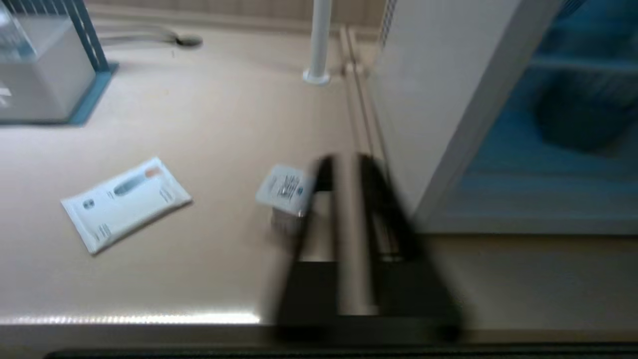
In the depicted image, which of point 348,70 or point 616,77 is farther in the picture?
point 348,70

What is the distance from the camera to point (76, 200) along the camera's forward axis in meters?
0.403

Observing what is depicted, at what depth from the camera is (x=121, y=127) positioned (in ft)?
1.679

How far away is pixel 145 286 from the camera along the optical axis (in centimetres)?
34.2

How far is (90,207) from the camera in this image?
39.6 centimetres

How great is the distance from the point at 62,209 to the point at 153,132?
0.166 m

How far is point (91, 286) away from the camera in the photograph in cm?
33.7

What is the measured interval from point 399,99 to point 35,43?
0.522 meters

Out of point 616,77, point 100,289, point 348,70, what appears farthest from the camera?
point 348,70

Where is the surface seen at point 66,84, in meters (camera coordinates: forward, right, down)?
(0.500, -0.391, -0.150)

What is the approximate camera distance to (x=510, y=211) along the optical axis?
1.288 feet

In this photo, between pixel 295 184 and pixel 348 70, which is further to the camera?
pixel 348 70

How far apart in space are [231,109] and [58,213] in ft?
0.951

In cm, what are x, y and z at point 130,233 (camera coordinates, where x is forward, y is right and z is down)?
(38.4, -22.3, 6.1)

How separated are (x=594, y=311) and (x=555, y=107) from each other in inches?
10.92

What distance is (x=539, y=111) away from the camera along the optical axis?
0.506 metres

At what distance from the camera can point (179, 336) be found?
0.336 meters

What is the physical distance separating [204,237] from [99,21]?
65.7 cm

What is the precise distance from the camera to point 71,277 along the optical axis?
34.2 centimetres

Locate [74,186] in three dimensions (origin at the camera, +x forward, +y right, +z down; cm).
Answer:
(42.3, -32.1, 0.7)

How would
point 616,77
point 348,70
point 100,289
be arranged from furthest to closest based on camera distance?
point 348,70 → point 616,77 → point 100,289

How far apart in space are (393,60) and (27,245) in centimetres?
50.8
